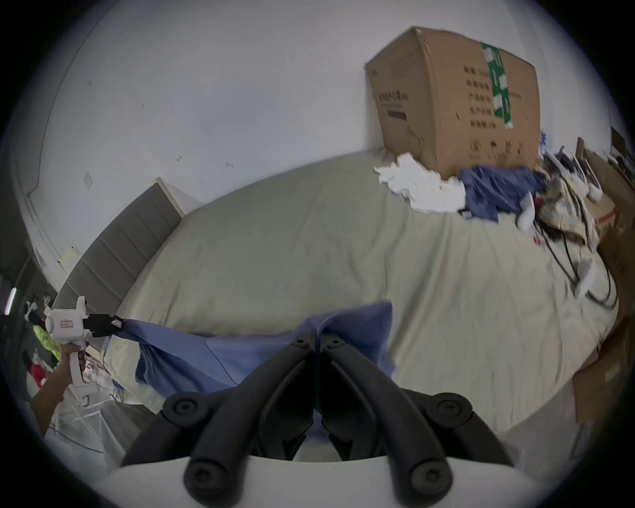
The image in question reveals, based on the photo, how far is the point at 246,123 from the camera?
2.764 feet

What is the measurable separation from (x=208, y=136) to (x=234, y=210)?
58.2 cm

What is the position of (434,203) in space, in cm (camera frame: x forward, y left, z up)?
(40.3, -29.3, 12.9)

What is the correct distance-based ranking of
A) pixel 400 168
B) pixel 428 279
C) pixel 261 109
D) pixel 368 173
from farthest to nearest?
pixel 261 109
pixel 368 173
pixel 400 168
pixel 428 279

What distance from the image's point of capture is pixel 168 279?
0.577 m

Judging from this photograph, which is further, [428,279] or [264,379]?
[428,279]

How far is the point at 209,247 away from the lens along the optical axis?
2.051 feet

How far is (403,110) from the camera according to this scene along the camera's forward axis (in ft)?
1.622

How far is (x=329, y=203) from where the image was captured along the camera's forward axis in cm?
57.4

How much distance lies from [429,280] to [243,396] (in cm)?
32.4

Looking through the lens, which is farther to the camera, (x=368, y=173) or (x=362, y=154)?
(x=362, y=154)

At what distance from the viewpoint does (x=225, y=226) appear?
71.5cm

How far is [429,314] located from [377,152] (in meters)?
0.884

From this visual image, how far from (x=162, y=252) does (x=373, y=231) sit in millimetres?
1064

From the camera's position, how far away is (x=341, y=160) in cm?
88.8

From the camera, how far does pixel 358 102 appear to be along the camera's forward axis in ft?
2.515

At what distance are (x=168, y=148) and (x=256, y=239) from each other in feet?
3.644

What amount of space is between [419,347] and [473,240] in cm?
26.1

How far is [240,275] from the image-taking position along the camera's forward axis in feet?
1.491

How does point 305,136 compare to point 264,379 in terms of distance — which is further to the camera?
point 305,136

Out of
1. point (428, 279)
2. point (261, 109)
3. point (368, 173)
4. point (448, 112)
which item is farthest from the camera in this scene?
point (261, 109)

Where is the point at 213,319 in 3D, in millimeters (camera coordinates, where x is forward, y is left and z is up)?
(373, 238, -148)

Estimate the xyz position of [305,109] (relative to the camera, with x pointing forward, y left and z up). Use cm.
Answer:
(80.8, 6.5, 76.9)
